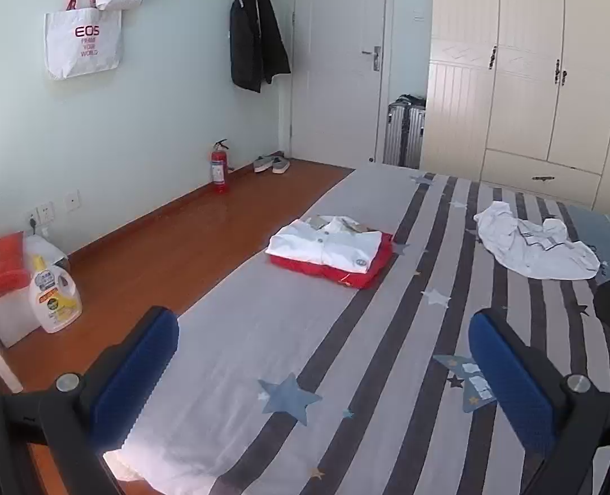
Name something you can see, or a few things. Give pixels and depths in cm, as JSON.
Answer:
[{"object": "wardrobe", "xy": [549, 62], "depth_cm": 158.2}, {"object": "crumpled white shirt", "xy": [537, 245], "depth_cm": 86.7}, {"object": "folded white shirt", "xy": [329, 244], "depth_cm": 85.6}, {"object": "striped bed", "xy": [391, 378], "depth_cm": 58.6}, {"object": "detergent bottle", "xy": [52, 296], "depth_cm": 111.7}, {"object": "door", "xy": [343, 39], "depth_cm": 261.9}]

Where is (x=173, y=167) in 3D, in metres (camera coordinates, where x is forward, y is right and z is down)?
(2.147, -0.879, -0.506)

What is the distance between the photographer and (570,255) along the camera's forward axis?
2.752 feet

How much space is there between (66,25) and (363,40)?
2.327 m

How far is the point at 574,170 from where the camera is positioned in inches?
69.14

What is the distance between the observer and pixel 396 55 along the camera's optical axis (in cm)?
249.2

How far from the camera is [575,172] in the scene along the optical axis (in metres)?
1.757

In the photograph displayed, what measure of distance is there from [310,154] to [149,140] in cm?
171.8

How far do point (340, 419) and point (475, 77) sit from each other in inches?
87.09

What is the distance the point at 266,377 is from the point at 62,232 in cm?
151.2

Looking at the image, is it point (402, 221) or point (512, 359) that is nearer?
point (512, 359)

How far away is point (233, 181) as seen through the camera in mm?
2768

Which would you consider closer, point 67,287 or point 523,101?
point 67,287

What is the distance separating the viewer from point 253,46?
2.293m

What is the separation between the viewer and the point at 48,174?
1323mm

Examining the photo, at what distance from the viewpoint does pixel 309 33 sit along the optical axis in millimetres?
2709

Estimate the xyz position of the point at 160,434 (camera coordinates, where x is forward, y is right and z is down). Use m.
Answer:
(0.469, -0.234, 0.307)

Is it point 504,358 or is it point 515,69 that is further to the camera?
point 515,69
